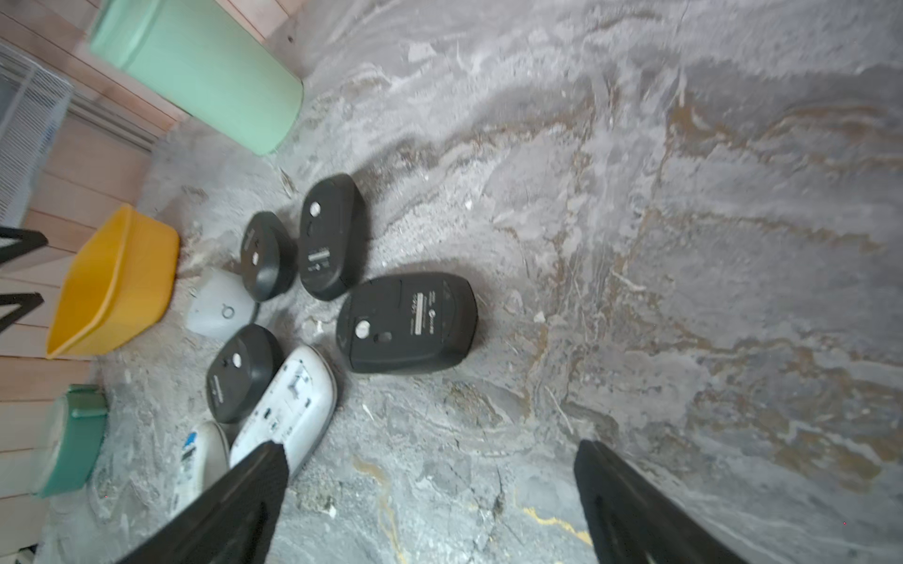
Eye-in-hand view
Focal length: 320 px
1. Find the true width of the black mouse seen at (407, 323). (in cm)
Somewhere near 6 centimetres.
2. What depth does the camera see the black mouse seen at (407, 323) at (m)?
I'd estimate 0.19 metres.
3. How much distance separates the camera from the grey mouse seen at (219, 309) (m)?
Estimated at 0.30 metres.
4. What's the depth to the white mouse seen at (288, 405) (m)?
It's roughly 0.23 metres from the lens.
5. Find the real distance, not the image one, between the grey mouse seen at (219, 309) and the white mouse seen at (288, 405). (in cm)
Somewhere around 14 centimetres.
